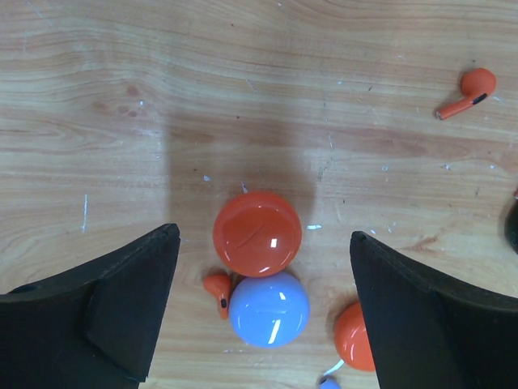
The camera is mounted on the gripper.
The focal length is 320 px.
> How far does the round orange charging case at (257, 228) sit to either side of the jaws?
left 0.3 centimetres
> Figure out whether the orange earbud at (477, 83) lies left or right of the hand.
right
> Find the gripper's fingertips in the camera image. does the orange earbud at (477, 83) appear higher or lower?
higher
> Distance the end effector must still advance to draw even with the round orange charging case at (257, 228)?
~1.3 centimetres
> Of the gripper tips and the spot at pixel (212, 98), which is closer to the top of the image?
the spot at pixel (212, 98)
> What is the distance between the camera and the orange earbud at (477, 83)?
~16.7 centimetres
